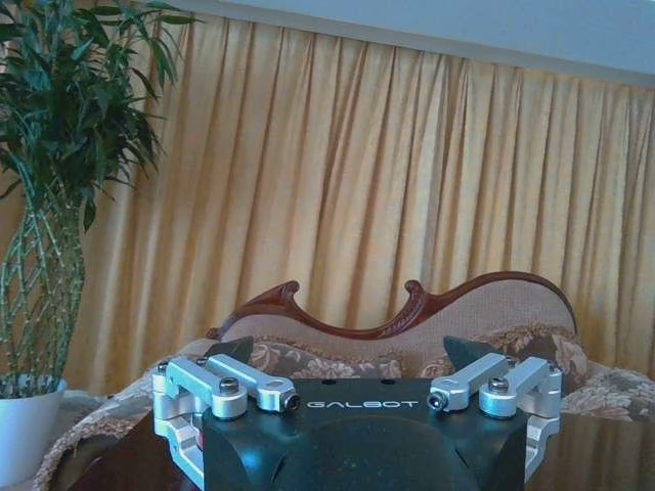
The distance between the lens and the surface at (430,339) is 181 cm.
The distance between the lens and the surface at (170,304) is 233 cm.
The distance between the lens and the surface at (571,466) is 47 cm.
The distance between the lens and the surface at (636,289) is 254 cm.
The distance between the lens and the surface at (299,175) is 239 cm.
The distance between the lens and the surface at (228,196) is 236 cm.
